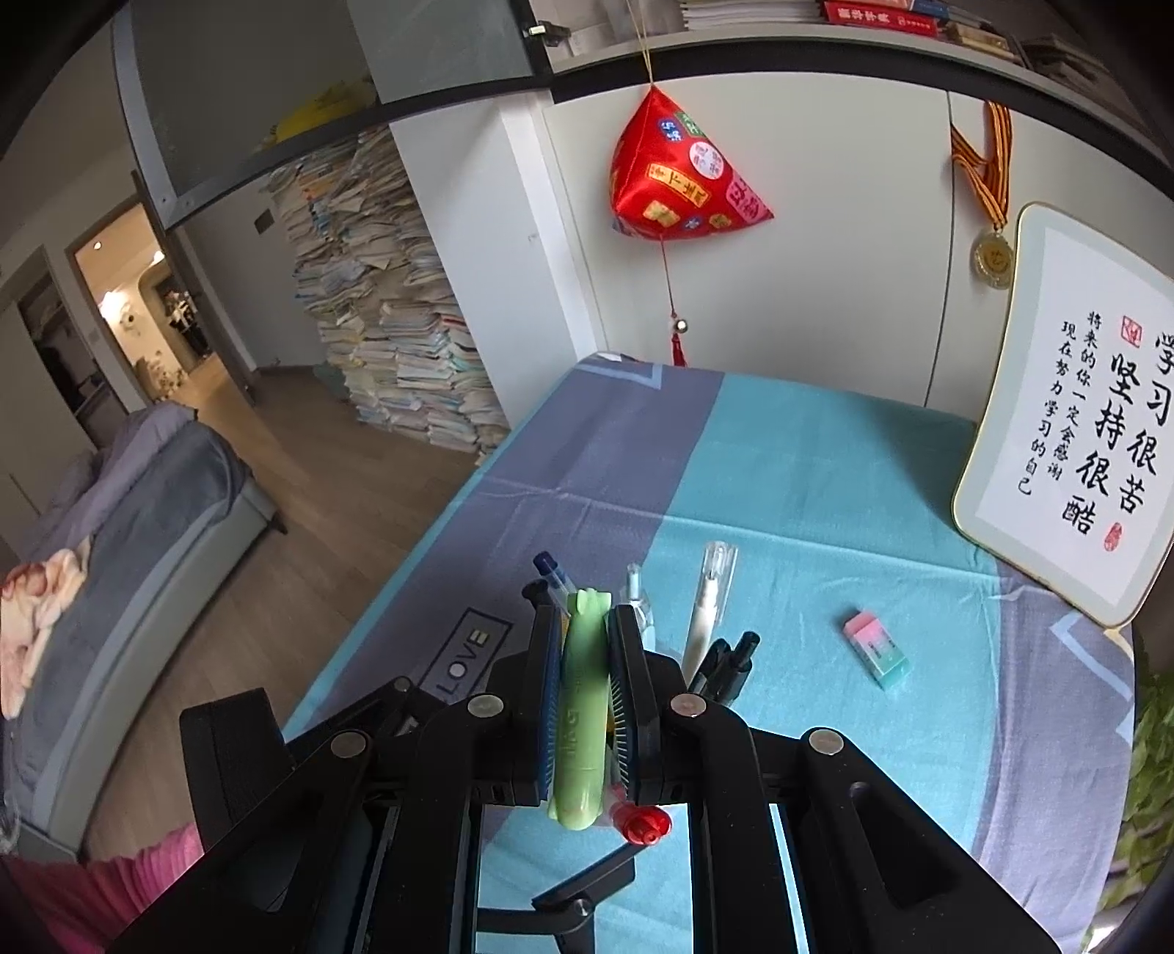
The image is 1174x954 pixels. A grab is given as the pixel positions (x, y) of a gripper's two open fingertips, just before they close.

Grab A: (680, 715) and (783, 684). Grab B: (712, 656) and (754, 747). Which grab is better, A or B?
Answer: A

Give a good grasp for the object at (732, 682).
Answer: [[653, 661], [776, 627]]

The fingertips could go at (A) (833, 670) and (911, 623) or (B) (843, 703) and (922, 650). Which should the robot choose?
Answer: A

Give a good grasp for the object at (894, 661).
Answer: [[846, 669], [901, 626]]

